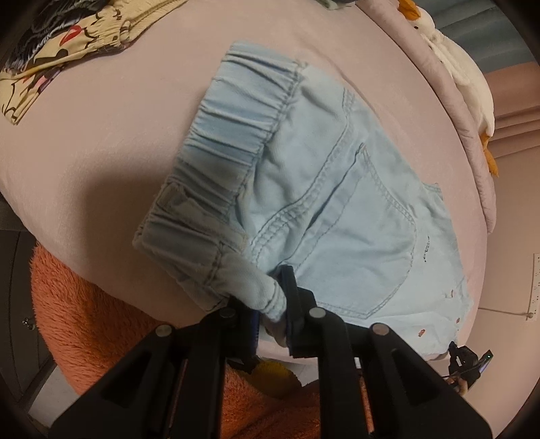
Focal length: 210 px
depth gap the surface at <290, 255> vs the surface at <297, 313>:
43 mm
depth of the surface at <174, 319>:
97 mm
sensor-to-surface at <193, 80> distance:
105 mm
point-to-point distance the surface at <262, 207>–the surface at <290, 255>:
34 mm
Euclidean the surface at <194, 292>–the surface at <174, 319>:
25 mm
spatial distance the surface at <116, 147> to the surface at <297, 313>:
123 mm
the surface at <194, 292> range from camera:
94 mm
